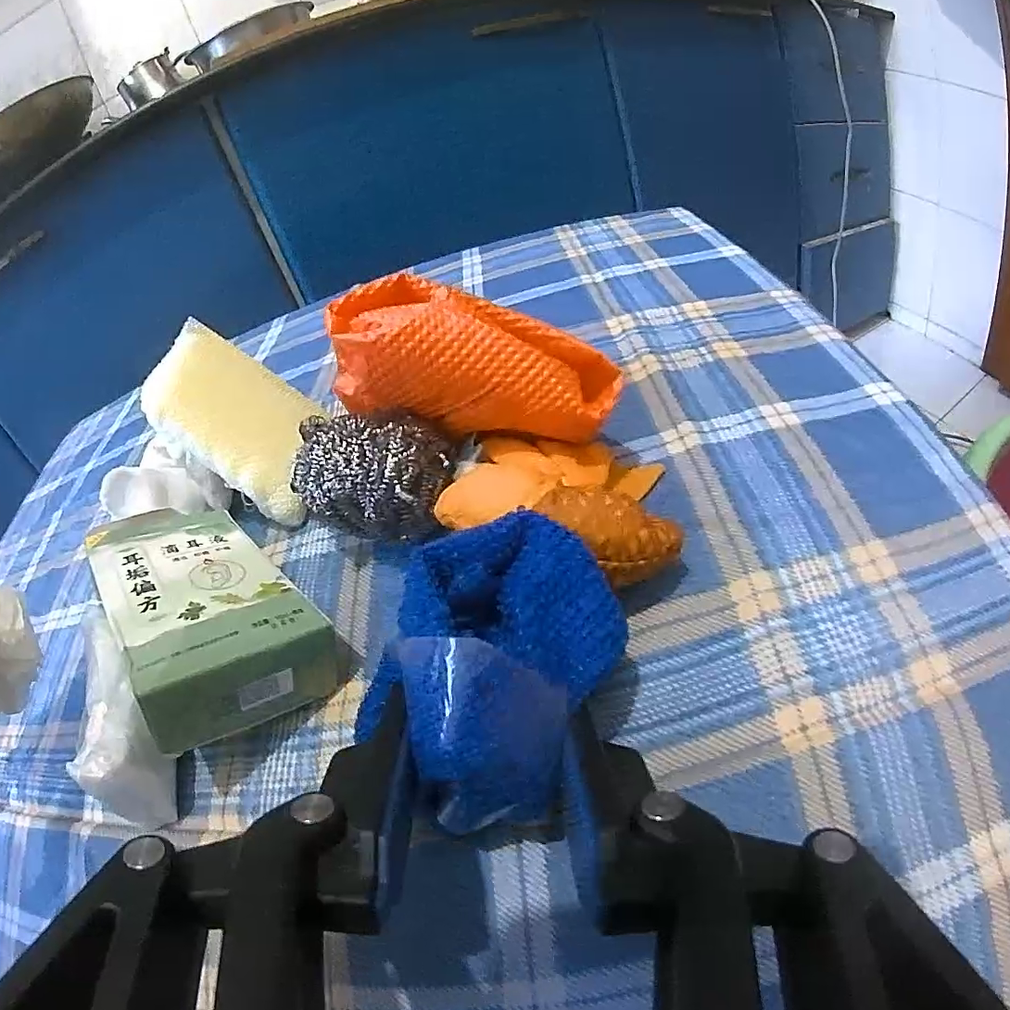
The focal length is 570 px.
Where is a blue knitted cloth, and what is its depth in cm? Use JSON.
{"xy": [511, 625], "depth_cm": 11.2}
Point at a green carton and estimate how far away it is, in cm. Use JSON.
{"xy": [223, 642], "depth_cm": 13.1}
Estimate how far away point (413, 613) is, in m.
0.110
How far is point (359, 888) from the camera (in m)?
0.066
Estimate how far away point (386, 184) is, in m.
0.518
